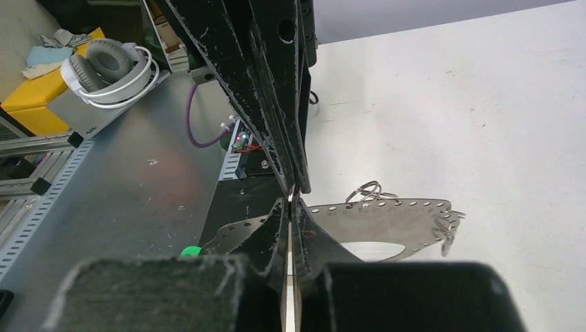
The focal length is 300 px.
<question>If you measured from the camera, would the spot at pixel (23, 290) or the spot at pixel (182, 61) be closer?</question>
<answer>spot at pixel (23, 290)</answer>
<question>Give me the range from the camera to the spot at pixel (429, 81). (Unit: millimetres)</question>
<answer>503</answer>
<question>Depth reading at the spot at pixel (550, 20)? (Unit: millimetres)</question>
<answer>528</answer>
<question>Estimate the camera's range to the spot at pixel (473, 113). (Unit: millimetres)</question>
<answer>439</answer>
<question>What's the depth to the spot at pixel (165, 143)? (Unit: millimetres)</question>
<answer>573</answer>
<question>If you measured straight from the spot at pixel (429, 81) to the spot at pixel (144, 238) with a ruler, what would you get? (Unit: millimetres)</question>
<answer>522</answer>
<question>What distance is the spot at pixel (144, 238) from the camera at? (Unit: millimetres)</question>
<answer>443</answer>
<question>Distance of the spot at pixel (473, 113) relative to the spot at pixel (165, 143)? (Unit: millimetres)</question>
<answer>531</answer>
